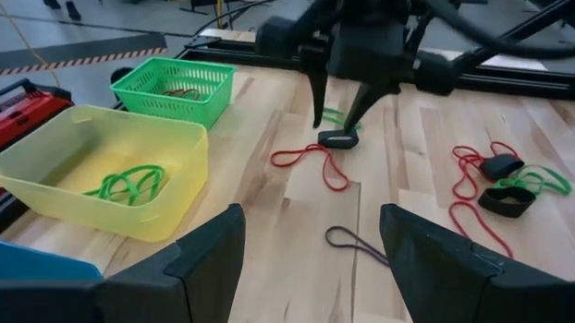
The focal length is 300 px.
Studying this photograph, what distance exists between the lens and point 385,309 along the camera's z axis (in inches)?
9.97

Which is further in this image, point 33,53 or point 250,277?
point 33,53

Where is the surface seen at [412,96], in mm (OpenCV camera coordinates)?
(217, -113, 518)

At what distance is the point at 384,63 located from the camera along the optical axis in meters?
0.22

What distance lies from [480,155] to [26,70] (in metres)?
3.19

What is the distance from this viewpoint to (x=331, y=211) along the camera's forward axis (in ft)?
1.08

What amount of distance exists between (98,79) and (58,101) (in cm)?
104.6

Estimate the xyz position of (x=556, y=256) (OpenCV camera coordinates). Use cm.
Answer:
(26.7, 9.4, 29.2)

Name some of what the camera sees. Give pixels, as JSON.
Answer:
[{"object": "short black band", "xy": [338, 138]}]

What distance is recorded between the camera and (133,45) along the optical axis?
9.117 ft

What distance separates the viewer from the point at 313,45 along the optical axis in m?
0.28

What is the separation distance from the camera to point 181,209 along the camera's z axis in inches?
12.28

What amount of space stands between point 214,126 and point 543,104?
21.58 inches

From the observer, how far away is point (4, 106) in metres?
1.30

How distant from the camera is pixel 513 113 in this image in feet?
1.58

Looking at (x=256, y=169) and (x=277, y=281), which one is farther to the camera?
(x=256, y=169)

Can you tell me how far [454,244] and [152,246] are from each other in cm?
29.1

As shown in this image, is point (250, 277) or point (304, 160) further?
point (304, 160)
